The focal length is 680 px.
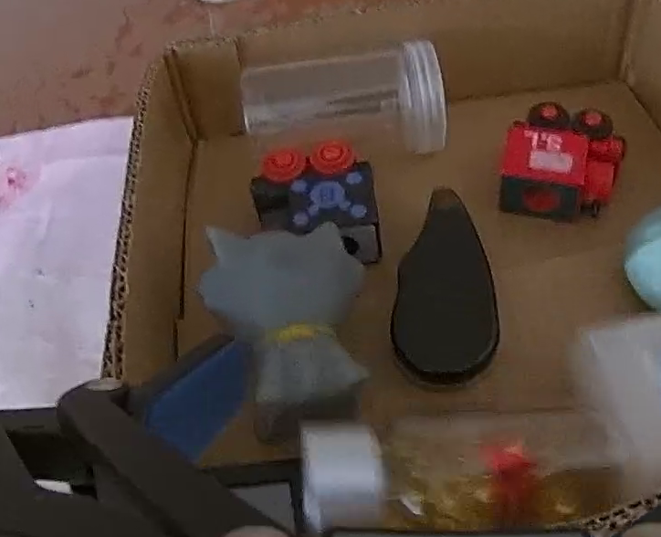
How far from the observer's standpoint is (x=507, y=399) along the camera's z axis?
237 mm

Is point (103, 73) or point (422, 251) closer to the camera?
point (422, 251)

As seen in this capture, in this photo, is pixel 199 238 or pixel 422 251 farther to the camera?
pixel 199 238

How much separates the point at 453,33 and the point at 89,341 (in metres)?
0.22

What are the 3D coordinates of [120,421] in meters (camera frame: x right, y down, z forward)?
(-0.030, 0.022, 0.091)

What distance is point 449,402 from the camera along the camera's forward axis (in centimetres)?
23.9

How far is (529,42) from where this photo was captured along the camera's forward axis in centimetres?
31.7

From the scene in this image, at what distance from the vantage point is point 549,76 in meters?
0.33

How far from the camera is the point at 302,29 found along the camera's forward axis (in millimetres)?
299

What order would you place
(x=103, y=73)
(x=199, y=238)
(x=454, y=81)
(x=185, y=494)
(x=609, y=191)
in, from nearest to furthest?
(x=185, y=494)
(x=609, y=191)
(x=199, y=238)
(x=454, y=81)
(x=103, y=73)

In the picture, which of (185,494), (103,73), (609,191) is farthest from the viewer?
(103,73)

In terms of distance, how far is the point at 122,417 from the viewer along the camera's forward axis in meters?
0.09

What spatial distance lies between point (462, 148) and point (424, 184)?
0.099 ft

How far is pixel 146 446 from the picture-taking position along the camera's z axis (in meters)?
0.09

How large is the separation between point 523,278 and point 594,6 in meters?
0.15

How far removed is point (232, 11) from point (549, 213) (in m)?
0.28

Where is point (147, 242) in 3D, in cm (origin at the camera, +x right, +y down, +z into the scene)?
(-6.8, -0.8, 24.6)

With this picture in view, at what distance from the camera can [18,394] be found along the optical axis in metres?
0.27

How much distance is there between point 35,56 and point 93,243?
8.10 inches

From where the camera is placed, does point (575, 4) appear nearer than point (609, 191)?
No

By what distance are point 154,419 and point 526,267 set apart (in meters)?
0.19

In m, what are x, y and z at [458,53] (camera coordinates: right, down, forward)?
(0.061, -0.105, 0.318)

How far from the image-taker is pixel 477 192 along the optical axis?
0.986ft
